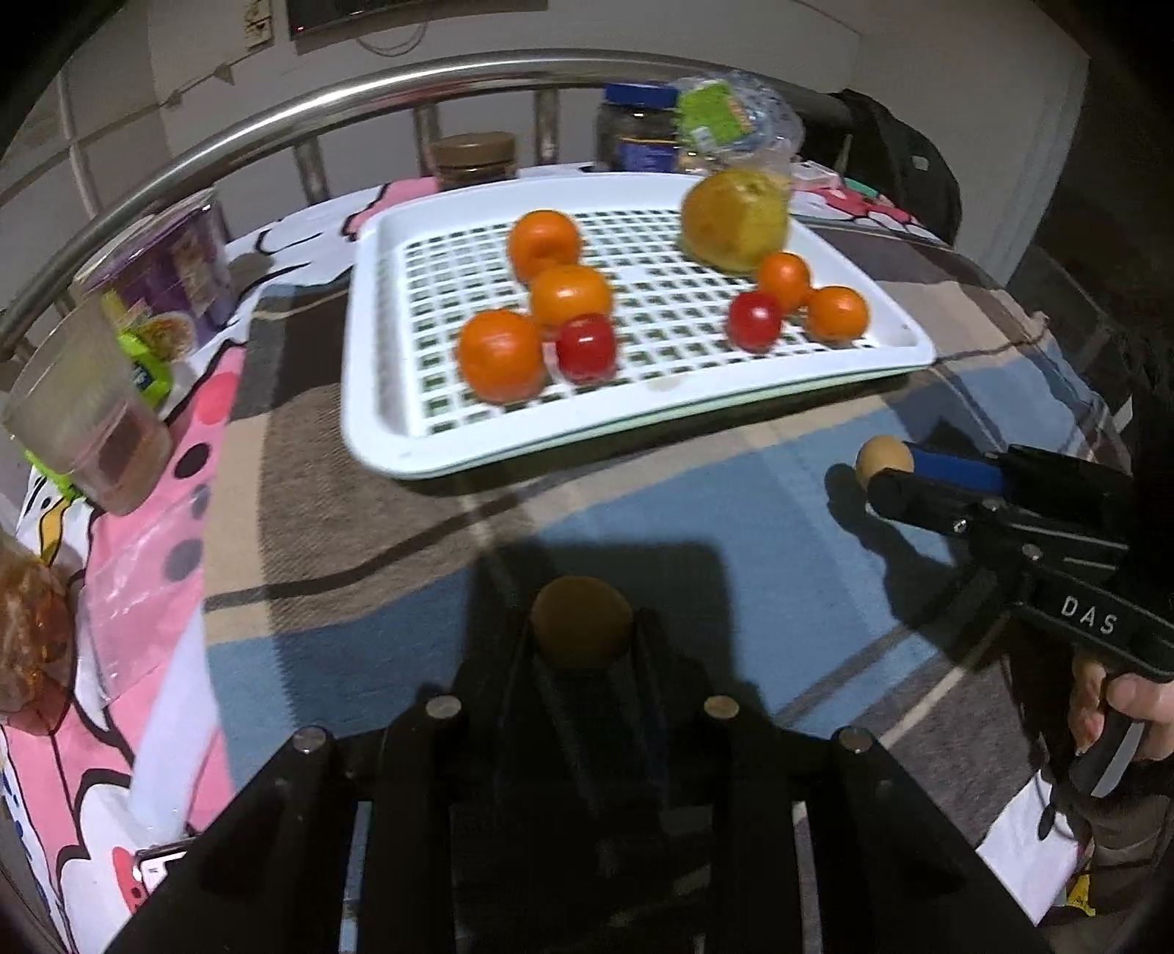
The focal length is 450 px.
Q1. will need to grip the small brown round fruit at (582, 613), how wide is it
A1. 1.0 in

Q2. Which of the two, the white slatted tray at (366, 330) or the small brown round fruit at (582, 613), is further from the camera?
A2. the white slatted tray

